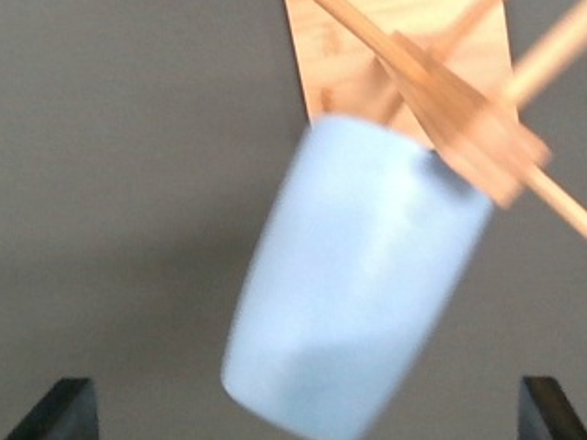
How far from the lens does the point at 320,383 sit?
25.4cm

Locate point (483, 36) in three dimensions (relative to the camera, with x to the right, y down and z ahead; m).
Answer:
(0.145, -0.140, 0.530)

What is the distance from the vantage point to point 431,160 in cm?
24.4

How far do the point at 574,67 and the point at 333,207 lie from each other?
378mm

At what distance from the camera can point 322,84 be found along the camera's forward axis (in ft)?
1.791

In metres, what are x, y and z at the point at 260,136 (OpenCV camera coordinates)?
(-0.025, -0.067, 0.570)

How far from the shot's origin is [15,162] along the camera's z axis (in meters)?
0.584

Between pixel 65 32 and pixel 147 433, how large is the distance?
349mm

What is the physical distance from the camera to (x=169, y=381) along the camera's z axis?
640 mm

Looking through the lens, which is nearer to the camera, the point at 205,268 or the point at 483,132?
the point at 483,132

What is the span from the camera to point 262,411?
0.847 ft

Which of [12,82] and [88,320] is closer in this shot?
[12,82]

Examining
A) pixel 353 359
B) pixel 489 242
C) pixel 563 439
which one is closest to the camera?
pixel 563 439

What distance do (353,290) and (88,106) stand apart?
384 mm

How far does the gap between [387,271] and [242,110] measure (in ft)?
1.114

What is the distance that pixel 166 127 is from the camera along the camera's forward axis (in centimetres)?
57.0

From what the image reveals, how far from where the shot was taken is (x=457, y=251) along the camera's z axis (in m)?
0.262

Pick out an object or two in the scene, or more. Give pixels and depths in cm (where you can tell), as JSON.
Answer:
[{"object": "rack", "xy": [402, 28]}, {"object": "cup", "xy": [346, 279], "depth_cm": 24.8}]
